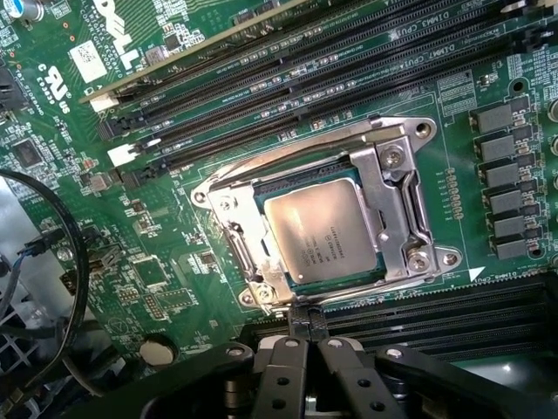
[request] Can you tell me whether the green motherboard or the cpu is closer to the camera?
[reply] the cpu
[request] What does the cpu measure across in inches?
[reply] 1.5 inches
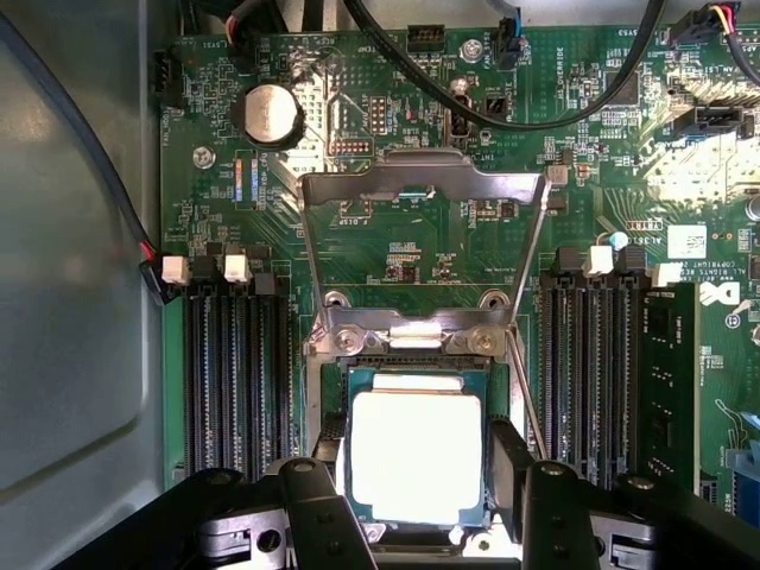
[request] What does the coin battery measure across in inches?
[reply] 1.0 inches
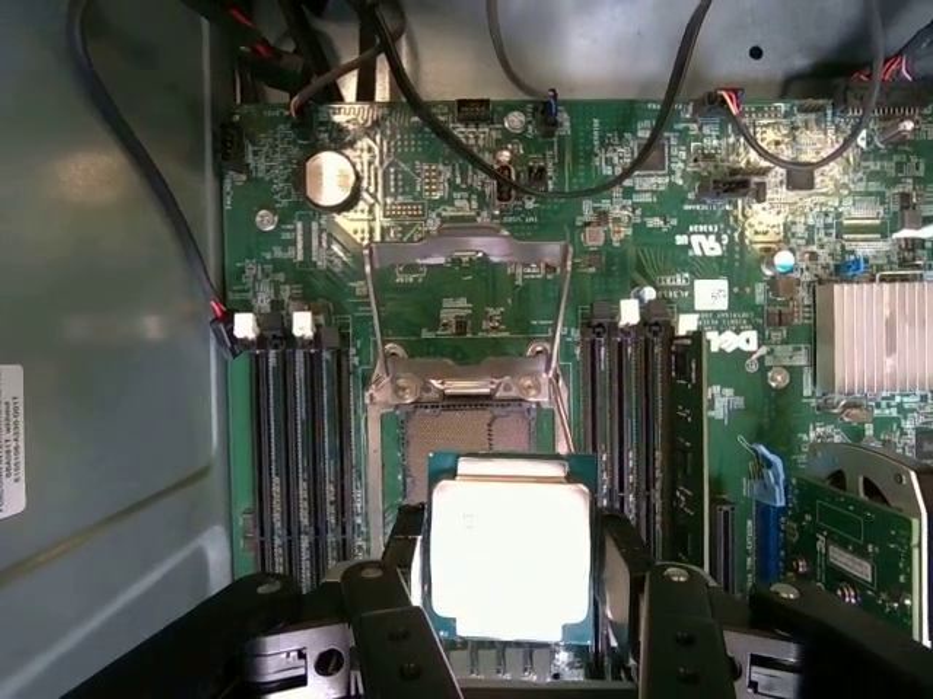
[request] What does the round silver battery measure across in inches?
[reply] 0.8 inches
